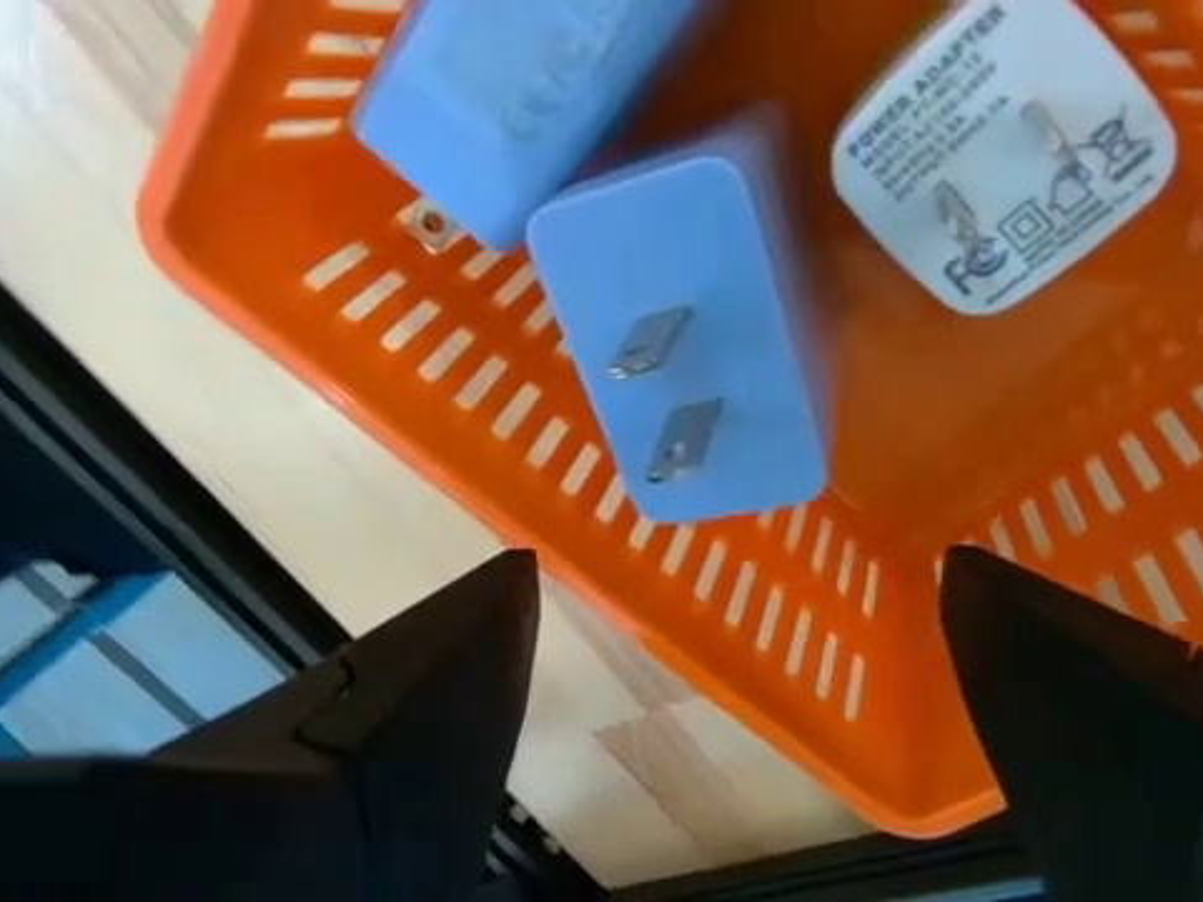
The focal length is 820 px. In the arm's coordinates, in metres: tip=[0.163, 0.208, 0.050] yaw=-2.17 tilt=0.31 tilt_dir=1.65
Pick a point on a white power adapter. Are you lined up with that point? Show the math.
White power adapter: pixel (1006, 151)
Going straight down, the gripper lands at: (803, 379)
Offset right in the picture ≈ 0.026 m
Offset up in the picture ≈ 0.049 m
Picture right, in the arm's axes = (cos(yaw), sin(yaw)) = (cos(-2.17), sin(-2.17)) = (-0.564, -0.826)
Picture up, in the arm's axes = (-sin(yaw), cos(yaw)) = (0.826, -0.564)
Move = offset right × picture right + offset up × picture up = 0.026 × (-0.564, -0.826) + 0.049 × (0.826, -0.564) = (0.026, -0.049) m
Goal = tip + move = (0.163, 0.208) + (0.026, -0.049) = (0.189, 0.159) m
Length of the move = √(0.026² + (-0.049)²) = 0.055 m
Lined up (within 0.02 m)? 0.055 ≥ 0.02, so no
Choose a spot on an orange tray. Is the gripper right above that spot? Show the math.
Orange tray: pixel (1078, 477)
Going straight down, the gripper lands at: (803, 379)
Offset right in the picture ≈ 0.052 m
Offset up in the picture ≈ -0.011 m
Picture right, in the arm's axes = (cos(yaw), sin(yaw)) = (cos(-2.17), sin(-2.17)) = (-0.564, -0.826)
Picture up, in the arm's axes = (-sin(yaw), cos(yaw)) = (0.826, -0.564)
Move = offset right × picture right + offset up × picture up = 0.052 × (-0.564, -0.826) + (-0.011) × (0.826, -0.564) = (-0.038, -0.037) m
Goal = tip + move = (0.163, 0.208) + (-0.038, -0.037) = (0.125, 0.171) m
Length of the move = √((-0.038)² + (-0.037)²) = 0.053 m
Lined up (within 0.02 m)? 0.053 ≥ 0.02, so no
